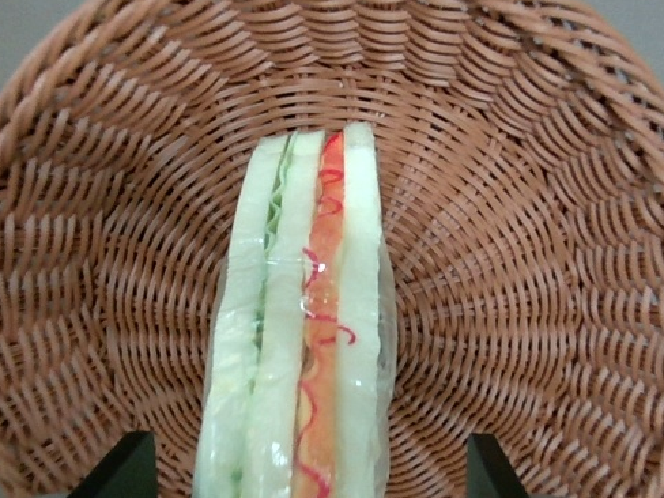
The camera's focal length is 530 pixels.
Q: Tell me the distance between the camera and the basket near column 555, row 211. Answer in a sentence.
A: The camera is 8.8 in from the basket near column 555, row 211.
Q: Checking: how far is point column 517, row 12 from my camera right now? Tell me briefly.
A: It's 6.6 in away.
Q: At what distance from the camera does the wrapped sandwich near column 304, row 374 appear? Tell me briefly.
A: 5.8 in, roughly.
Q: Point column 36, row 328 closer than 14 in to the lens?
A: Yes.
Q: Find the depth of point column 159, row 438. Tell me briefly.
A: Depth: 10.1 in.
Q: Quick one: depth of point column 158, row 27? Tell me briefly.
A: Point column 158, row 27 sits about 7.4 in away.
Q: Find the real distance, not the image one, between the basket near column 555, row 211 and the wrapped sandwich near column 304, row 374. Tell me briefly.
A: Just about 5.4 in.
